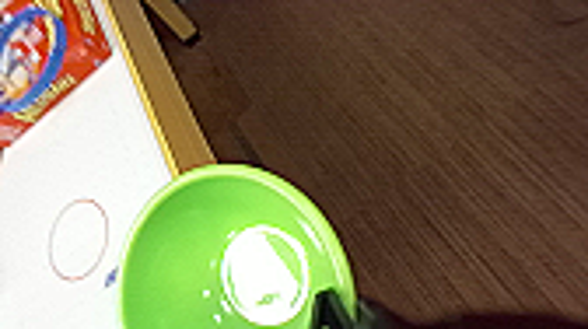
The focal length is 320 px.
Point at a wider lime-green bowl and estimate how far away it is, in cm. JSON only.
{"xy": [211, 253], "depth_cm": 20.7}
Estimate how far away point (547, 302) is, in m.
0.875
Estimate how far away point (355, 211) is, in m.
1.094
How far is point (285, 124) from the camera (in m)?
1.258
